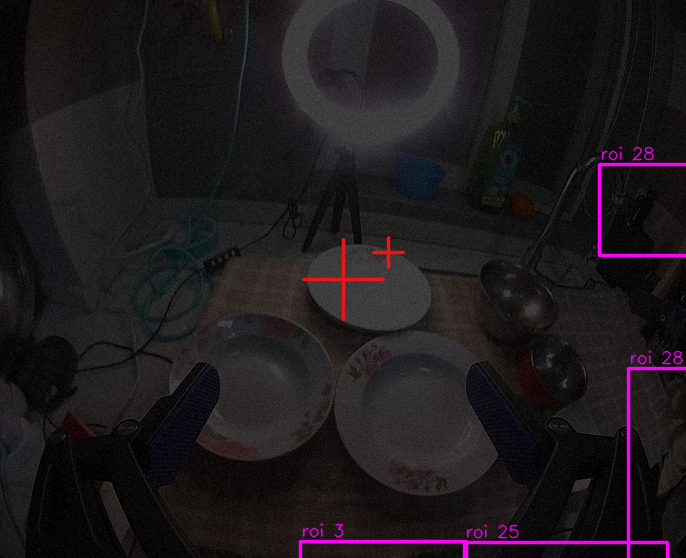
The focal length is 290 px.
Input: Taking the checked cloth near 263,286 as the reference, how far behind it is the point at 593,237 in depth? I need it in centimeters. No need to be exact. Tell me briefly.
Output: 19 cm behind.
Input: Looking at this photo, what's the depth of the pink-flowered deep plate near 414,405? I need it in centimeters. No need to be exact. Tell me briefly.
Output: About 31 cm.
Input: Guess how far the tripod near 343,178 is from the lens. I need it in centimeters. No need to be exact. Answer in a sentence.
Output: The depth is 46 cm.
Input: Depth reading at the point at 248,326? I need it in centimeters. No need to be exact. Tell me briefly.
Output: Somewhere near 34 cm.
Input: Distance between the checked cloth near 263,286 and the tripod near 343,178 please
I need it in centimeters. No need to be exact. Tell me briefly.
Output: Around 21 cm, point to point.
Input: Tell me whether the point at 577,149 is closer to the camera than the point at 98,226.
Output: No
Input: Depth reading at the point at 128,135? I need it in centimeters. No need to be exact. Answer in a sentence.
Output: It's 40 cm away.
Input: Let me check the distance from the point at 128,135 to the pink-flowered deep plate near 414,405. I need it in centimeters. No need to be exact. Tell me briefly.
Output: About 65 cm.
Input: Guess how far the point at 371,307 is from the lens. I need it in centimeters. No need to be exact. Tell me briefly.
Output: About 42 cm from the camera.
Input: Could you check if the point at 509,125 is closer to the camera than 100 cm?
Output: Yes
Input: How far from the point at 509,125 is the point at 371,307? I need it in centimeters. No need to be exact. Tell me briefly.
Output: Just about 49 cm.
